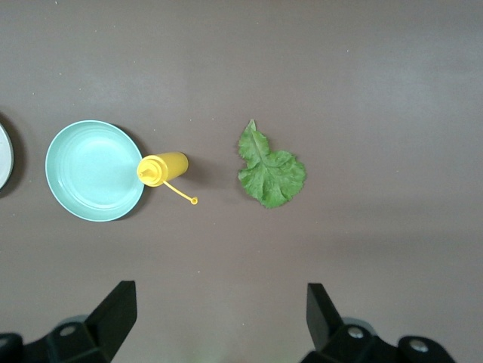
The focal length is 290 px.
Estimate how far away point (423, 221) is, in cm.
57.2
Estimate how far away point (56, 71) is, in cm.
56.0
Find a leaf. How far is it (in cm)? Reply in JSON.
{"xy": [272, 178], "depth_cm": 56.6}
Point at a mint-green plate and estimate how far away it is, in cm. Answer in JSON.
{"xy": [93, 159], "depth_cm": 57.9}
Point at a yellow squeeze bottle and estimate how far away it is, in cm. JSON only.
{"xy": [156, 169], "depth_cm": 42.8}
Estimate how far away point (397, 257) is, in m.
0.587
